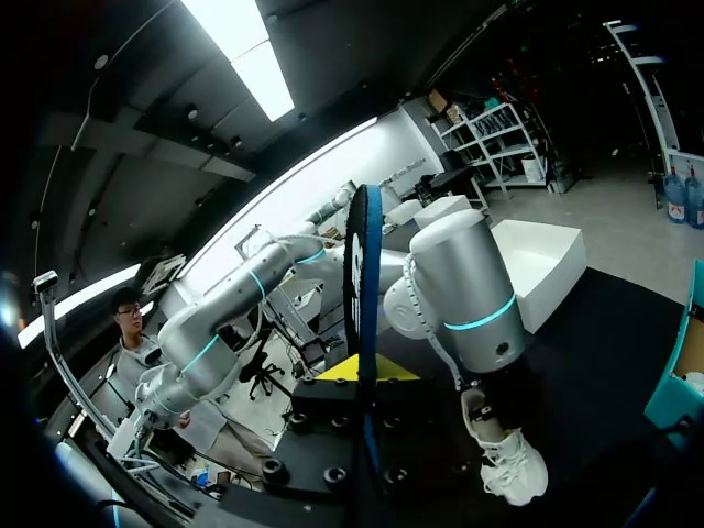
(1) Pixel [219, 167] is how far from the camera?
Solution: 273.3 centimeters
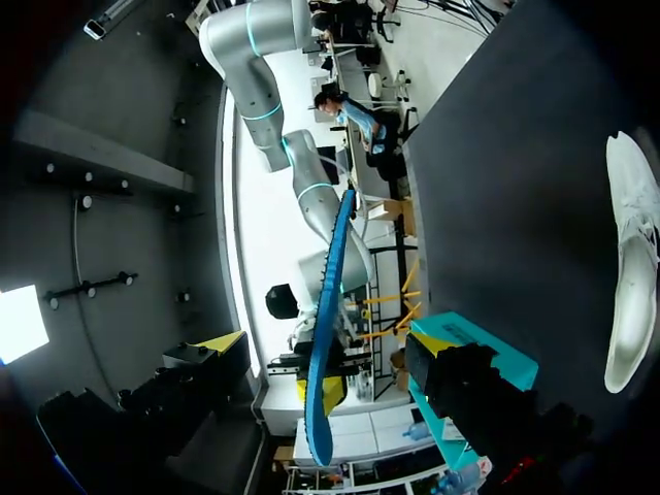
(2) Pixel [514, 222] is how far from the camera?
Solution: 32.3 centimeters
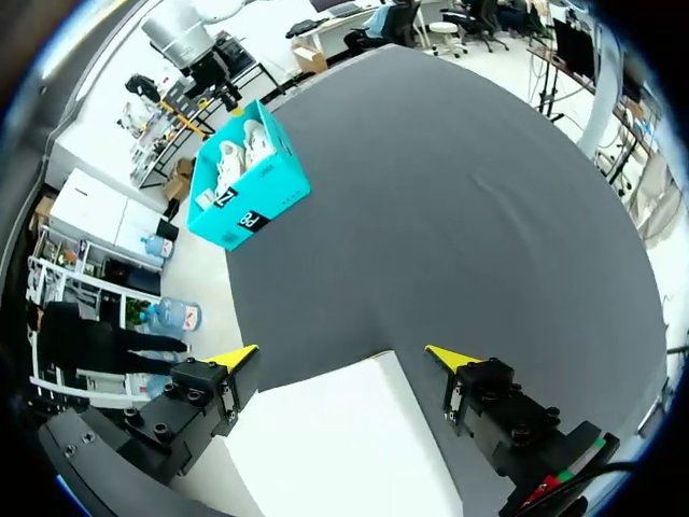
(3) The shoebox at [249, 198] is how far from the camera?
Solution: 46.0 centimeters
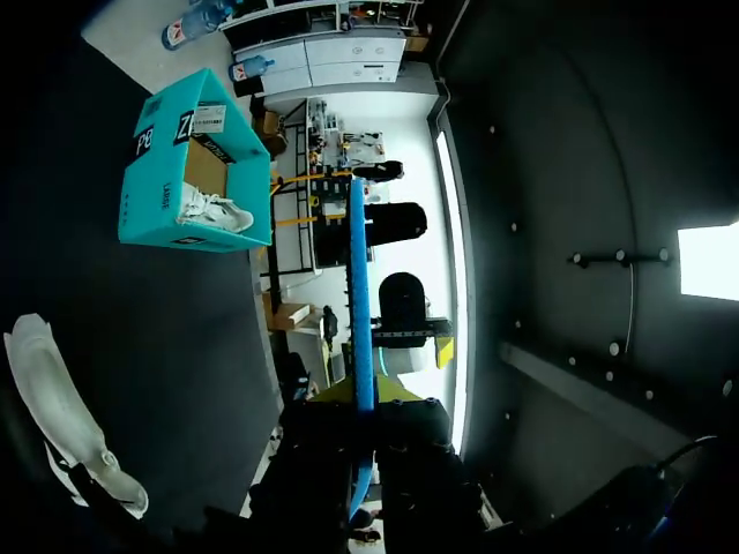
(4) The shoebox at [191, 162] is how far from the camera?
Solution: 41.3 centimeters
